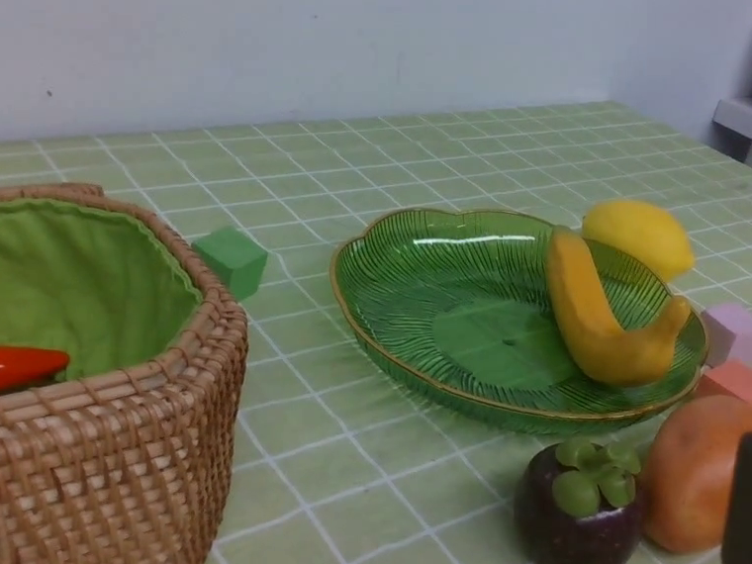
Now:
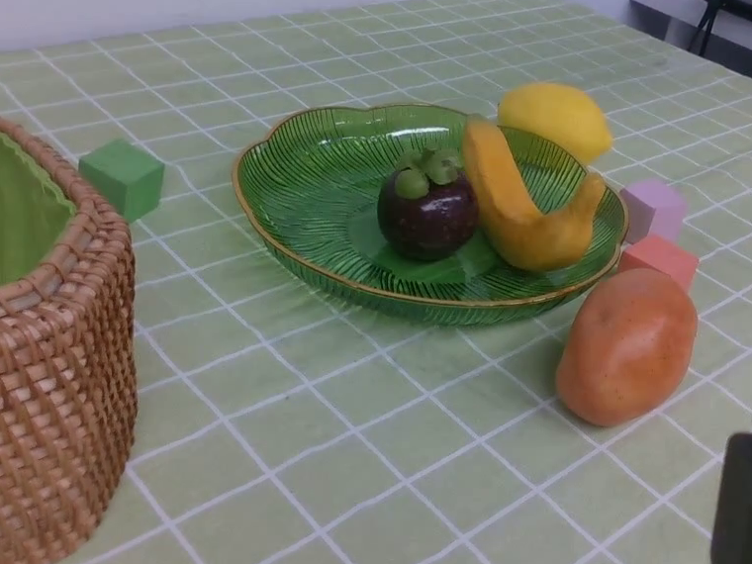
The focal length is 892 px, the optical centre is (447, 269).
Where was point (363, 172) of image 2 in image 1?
[449, 273]
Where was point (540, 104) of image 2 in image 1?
[625, 221]
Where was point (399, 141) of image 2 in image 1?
[485, 245]
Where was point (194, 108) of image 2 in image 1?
[294, 199]
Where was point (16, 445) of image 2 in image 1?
[125, 517]
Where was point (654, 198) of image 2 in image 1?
[735, 322]
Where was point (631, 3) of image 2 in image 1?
[714, 125]
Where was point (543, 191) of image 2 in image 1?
[623, 305]
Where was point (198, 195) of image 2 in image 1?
[293, 283]
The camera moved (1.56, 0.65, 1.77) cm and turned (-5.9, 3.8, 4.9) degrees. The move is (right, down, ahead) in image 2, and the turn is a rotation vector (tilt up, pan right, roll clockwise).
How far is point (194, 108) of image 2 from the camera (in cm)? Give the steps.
In image 1: (294, 199)
Lens distortion: small
With the camera's turn undone = (294, 199) rotated by (5.9, -3.8, -4.9) degrees = (220, 120)
Shift in x = 220 - 194 = 26 px
Pixels from centre = 220 - 447 = -227 px
Depth = (focal length · move right - pixels from centre · move ahead) / shift = (892 · 1.56 - (-227) · 1.77) / 26 = (1391.52 - (-401.79)) / 26 = 1793.31 / 26 = 69.0 cm
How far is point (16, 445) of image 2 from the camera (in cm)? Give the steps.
In image 1: (125, 517)
Lens distortion: small
With the camera's turn undone = (125, 517) rotated by (5.9, -3.8, -4.9) degrees = (84, 454)
Shift in x = 84 - 16 = 68 px
Pixels from centre = 84 - 447 = -363 px
Depth = (focal length · move right - pixels from centre · move ahead) / shift = (892 · 1.56 - (-363) · 1.77) / 68 = (1391.52 - (-642.51)) / 68 = 2034.03 / 68 = 29.9 cm
